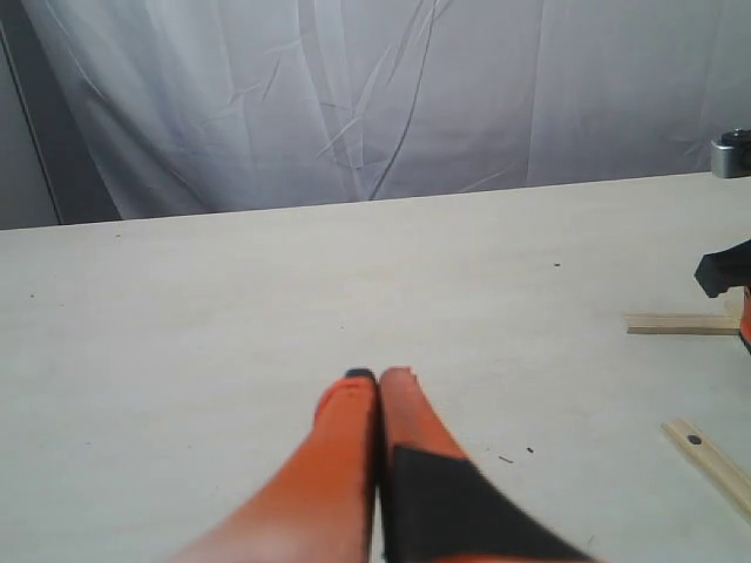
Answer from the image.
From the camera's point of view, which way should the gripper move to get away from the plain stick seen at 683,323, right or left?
Left.
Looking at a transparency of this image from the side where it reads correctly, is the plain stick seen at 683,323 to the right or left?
Right.
